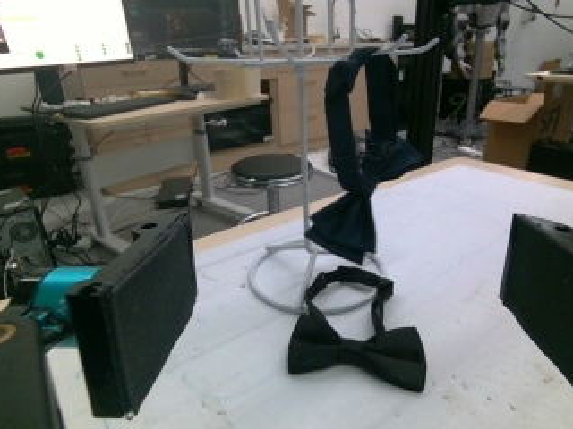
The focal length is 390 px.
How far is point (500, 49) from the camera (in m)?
3.428
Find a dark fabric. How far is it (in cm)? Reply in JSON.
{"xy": [389, 354], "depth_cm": 27.5}
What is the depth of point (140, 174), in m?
1.863
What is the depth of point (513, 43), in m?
4.400
